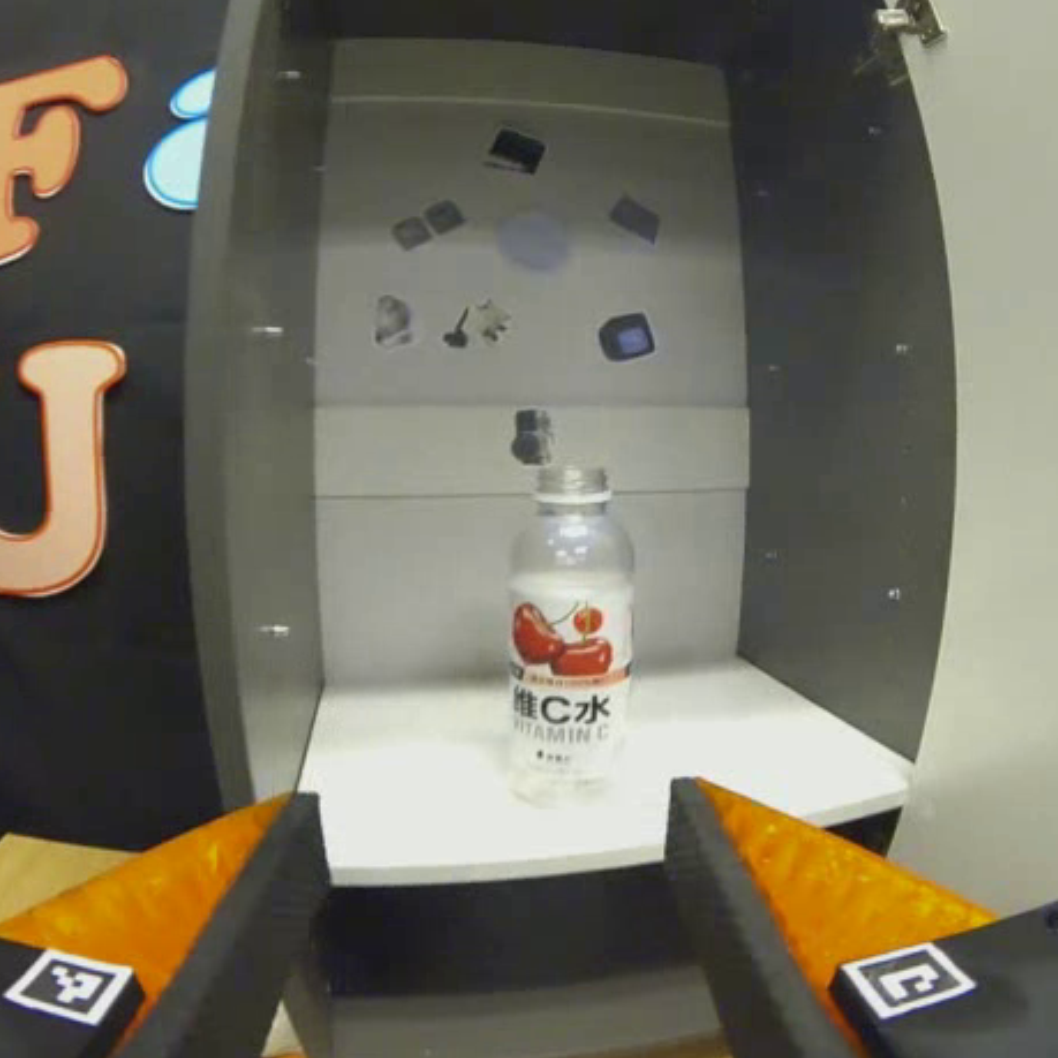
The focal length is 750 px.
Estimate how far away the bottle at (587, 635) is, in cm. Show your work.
Real span: about 6.1 cm
Edge pixels: (510, 635), (632, 635)
Apparent span = 632 - 510 = 122 px
Distance = focal length * real span / apparent span = 750 * 6.1 / 122 = 37.5 cm
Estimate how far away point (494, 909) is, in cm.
52.7
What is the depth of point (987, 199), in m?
0.303
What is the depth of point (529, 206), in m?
0.611
